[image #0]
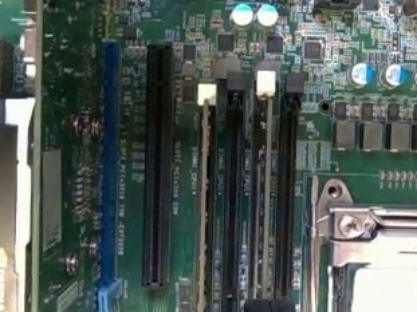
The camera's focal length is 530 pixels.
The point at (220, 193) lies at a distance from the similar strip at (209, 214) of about 1cm.
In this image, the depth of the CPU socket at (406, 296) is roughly 20cm.
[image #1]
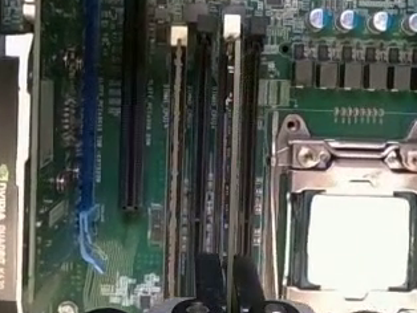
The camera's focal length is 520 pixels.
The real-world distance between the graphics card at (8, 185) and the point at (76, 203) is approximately 5cm.
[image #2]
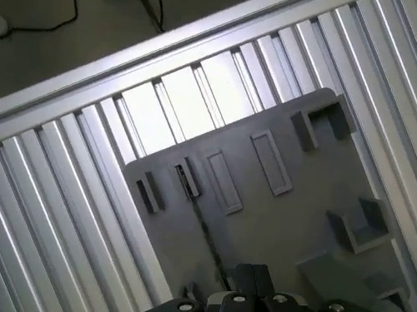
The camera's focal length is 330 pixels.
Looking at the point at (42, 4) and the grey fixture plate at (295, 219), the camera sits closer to the grey fixture plate at (295, 219).
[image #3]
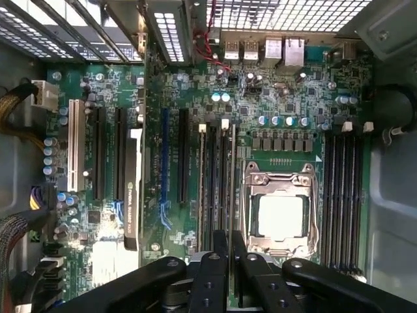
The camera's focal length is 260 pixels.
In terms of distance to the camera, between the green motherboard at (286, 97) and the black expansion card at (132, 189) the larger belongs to the green motherboard.
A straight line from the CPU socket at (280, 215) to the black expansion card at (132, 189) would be 14cm long.
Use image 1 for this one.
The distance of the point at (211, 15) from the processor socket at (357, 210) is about 10cm.
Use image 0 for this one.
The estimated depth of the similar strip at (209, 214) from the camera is 20cm.
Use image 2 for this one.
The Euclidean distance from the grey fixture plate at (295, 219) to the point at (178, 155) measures 12cm.
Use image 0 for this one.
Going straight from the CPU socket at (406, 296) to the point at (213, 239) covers 8cm.
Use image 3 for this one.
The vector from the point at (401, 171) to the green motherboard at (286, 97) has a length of 12cm.
